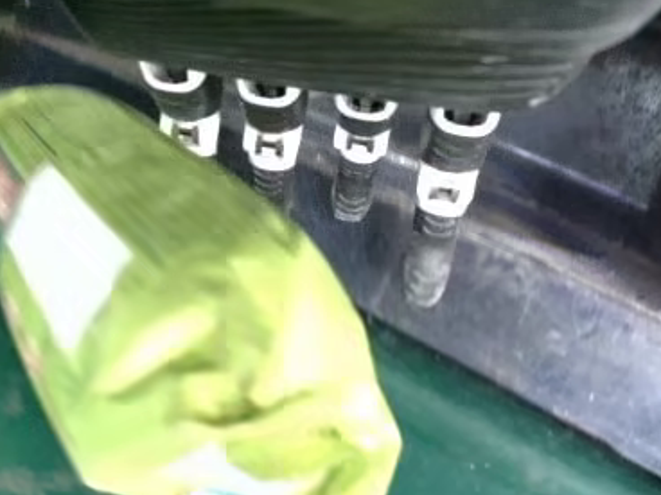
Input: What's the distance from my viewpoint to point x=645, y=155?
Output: 0.432 m.
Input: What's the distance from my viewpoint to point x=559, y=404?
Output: 0.180 m.
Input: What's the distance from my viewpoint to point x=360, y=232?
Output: 0.205 m.
